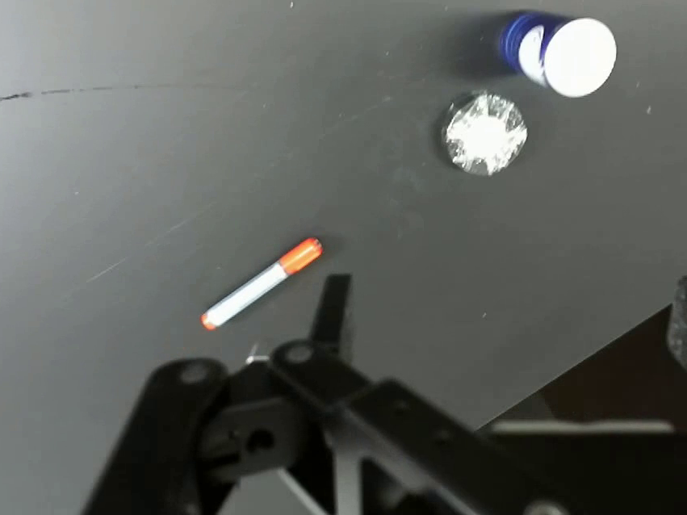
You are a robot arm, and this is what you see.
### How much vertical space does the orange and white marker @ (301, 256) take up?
About 19 millimeters

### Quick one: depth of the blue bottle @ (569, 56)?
About 423 millimeters

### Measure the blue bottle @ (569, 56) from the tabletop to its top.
About 105 millimeters

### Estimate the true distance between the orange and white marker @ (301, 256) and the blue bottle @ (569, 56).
About 283 millimeters

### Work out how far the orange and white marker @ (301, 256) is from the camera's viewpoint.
About 538 millimeters

